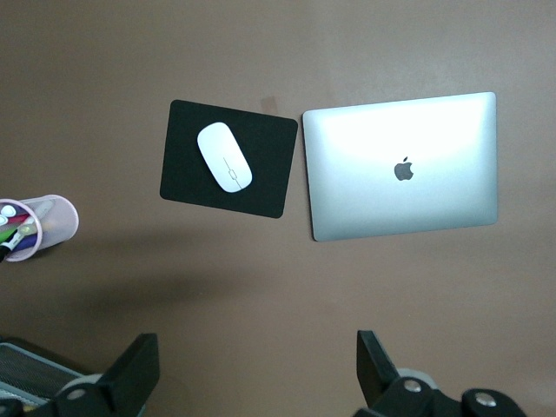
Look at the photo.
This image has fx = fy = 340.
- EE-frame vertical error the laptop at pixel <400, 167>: up by 10 cm
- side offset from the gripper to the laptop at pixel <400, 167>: right by 20 cm
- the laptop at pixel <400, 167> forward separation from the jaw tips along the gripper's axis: 39 cm
